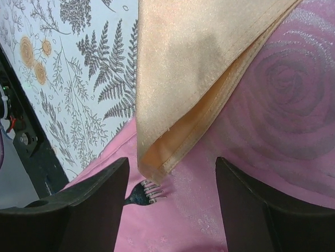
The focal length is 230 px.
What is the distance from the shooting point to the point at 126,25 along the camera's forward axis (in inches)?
7.43

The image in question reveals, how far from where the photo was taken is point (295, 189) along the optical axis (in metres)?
0.12

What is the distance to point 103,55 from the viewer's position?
213 mm

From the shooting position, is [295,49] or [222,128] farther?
[222,128]

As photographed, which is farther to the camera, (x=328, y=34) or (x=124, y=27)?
(x=124, y=27)

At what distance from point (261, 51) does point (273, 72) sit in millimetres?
11

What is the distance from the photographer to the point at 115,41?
20.1 centimetres

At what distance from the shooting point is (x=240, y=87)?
0.407ft

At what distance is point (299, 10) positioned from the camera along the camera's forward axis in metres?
0.09

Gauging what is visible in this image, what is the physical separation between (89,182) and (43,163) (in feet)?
0.98

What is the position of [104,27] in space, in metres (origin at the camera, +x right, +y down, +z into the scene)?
(-0.057, -0.088, 0.206)

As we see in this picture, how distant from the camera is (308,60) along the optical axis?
0.10 meters

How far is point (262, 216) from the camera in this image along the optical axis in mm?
68

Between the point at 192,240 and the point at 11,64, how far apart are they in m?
0.36

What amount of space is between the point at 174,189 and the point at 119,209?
67 millimetres

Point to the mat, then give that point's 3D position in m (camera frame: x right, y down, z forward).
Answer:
[288, 107], at (0.059, -0.009, 0.109)

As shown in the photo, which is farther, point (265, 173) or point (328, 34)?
point (265, 173)

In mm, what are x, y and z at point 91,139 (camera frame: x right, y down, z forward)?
(-84, 15, 253)
